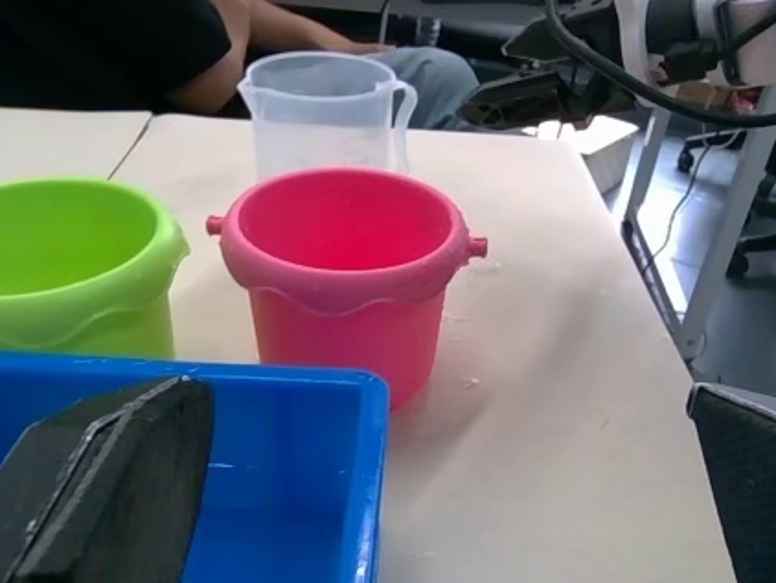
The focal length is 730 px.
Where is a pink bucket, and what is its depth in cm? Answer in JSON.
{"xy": [346, 254], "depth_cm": 41.1}
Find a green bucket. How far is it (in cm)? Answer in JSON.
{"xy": [79, 287], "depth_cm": 29.5}
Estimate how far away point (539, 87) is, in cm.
42.5
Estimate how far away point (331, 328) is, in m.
0.34
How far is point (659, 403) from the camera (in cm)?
41.4
